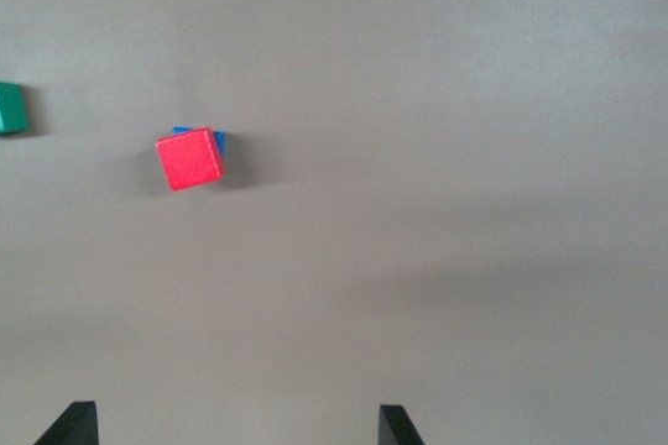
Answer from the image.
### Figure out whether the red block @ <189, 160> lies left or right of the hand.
left

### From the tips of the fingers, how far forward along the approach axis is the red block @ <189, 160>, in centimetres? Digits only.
29.2

